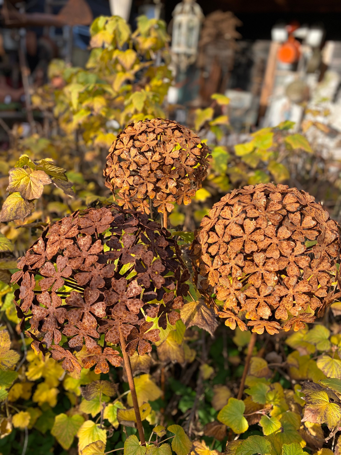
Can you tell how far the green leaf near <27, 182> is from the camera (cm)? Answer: Roughly 51.9 cm
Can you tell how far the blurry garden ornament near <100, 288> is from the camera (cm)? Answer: Roughly 43.1 cm
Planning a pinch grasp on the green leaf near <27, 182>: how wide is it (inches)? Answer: Roughly 2.0 in
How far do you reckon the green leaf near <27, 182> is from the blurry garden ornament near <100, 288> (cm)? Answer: Roughly 18.4 cm
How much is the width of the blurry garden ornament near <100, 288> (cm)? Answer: Roughly 18.6 cm
